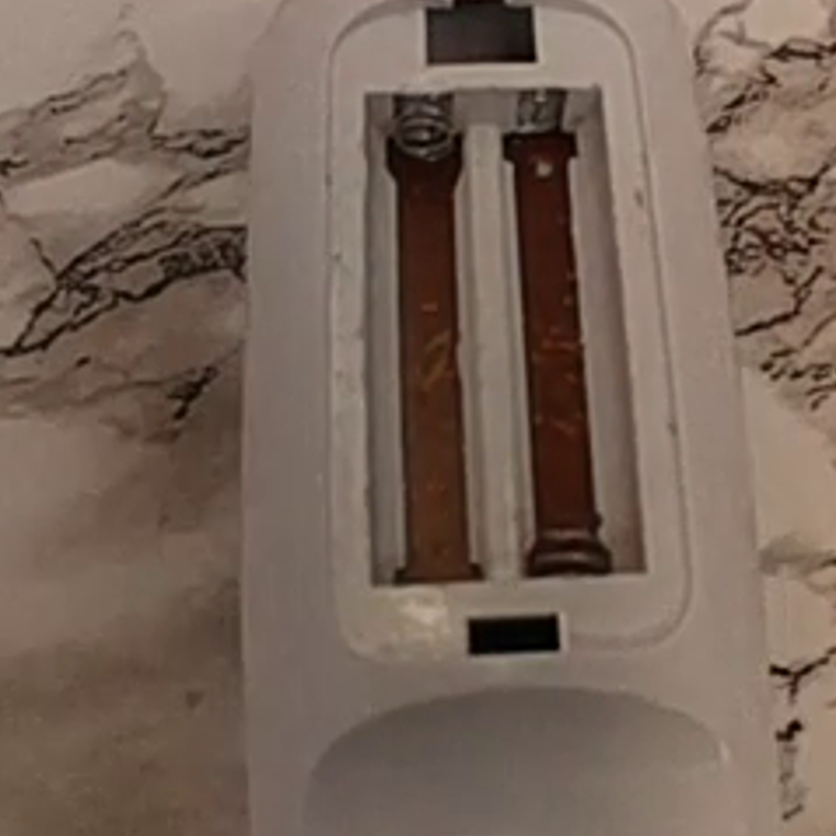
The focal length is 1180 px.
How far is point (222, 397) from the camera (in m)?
0.148
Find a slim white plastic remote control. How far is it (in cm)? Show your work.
Location: (505, 547)
Edge pixels: (245, 664), (761, 633)
Size in the image = √((761 - 245)² + (664 - 633)²) = 517 px
Real size ≈ 4.2 cm
Depth = focal length · real size / size in the image = 1180 · 4.2 / 517 = 9.6 cm
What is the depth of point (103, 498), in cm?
14.5
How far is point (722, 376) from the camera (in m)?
0.099
